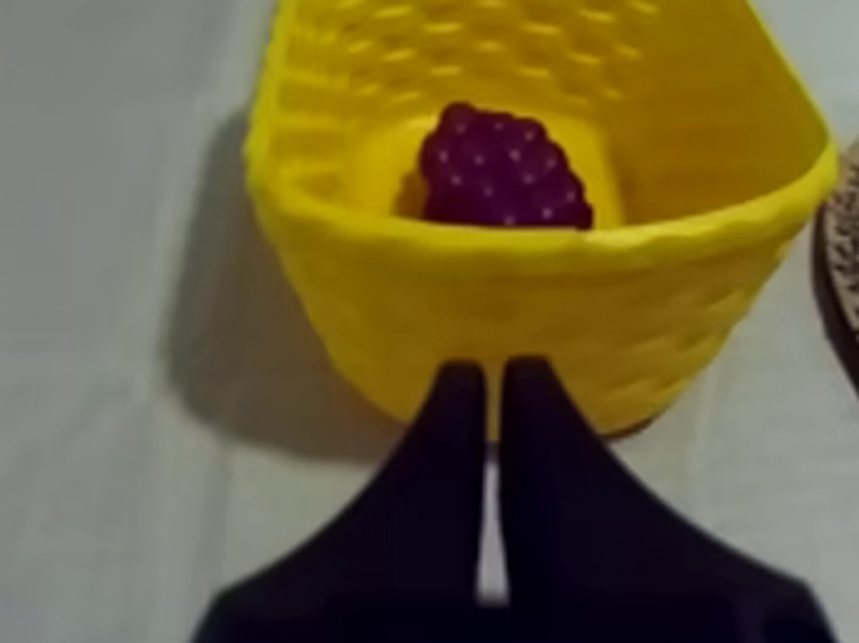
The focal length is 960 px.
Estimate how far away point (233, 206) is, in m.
0.436
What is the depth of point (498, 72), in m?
0.481
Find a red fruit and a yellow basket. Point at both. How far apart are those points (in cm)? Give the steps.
Red fruit: at (506, 184), depth ~ 37.4 cm
Yellow basket: at (563, 16), depth ~ 46.4 cm
Gap in the image plane ~ 9.0 cm
Depth gap = 46.4 - 37.4 = 9.0 cm
Total distance = sqrt(gap in the image plane**2 + depth gap**2) = sqrt(9.0**2 + 9.0**2) = 12.7 cm
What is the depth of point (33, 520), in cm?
30.3
